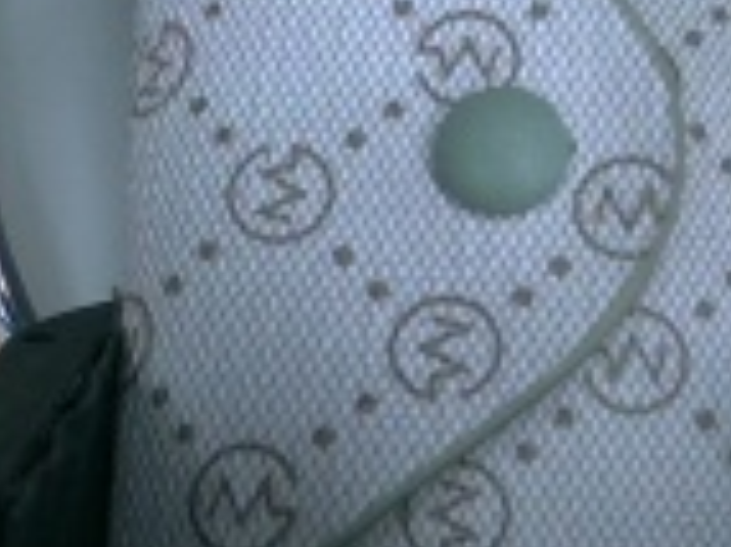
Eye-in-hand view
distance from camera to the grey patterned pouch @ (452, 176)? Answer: 3.3 inches.
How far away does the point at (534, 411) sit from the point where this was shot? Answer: 3.2 inches.
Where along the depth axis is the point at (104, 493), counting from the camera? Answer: 3.2 inches.
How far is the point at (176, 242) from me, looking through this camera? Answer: 3.4 inches.
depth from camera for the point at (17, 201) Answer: 4.5 inches.
